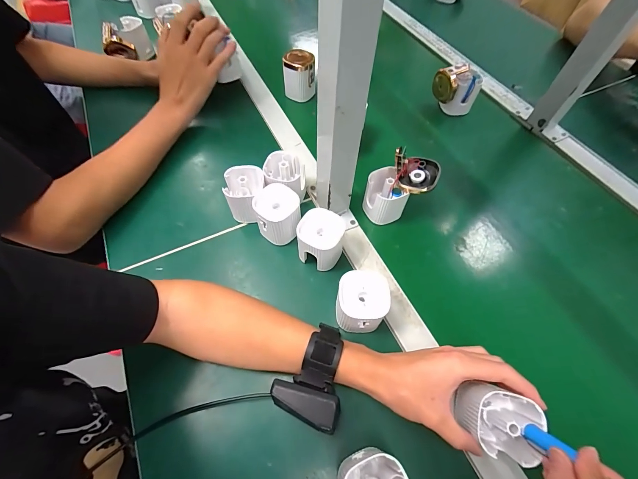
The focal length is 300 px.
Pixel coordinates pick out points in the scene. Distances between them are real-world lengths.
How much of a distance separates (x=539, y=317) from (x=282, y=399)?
36.0cm

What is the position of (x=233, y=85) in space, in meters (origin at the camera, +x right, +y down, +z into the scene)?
(-0.173, -0.309, 0.604)

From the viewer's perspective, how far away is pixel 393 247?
20.77 inches

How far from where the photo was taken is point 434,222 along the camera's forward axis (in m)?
0.483

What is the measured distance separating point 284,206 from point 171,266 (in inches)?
6.89

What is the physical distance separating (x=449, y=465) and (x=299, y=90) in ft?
2.028

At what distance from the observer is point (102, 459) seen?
0.294 m

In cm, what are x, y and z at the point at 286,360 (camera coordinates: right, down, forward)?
(-3.4, 12.6, 31.1)

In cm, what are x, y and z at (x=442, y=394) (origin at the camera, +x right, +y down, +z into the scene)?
(11.2, 14.0, 27.2)

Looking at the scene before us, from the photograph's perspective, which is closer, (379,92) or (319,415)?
(319,415)

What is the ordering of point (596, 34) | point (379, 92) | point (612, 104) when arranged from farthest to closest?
1. point (379, 92)
2. point (612, 104)
3. point (596, 34)

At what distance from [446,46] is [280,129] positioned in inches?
19.08

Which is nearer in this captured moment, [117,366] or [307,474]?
[307,474]

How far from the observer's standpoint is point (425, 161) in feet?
1.348

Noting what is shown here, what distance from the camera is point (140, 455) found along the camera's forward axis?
30.0cm

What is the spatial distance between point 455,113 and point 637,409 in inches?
20.30

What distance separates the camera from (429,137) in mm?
642

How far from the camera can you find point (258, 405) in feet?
1.086

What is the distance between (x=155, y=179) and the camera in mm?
489

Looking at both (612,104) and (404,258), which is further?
(612,104)

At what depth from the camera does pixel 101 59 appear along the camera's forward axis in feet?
1.888

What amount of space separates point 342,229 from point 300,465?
0.254 meters

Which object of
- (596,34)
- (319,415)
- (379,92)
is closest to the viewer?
(319,415)
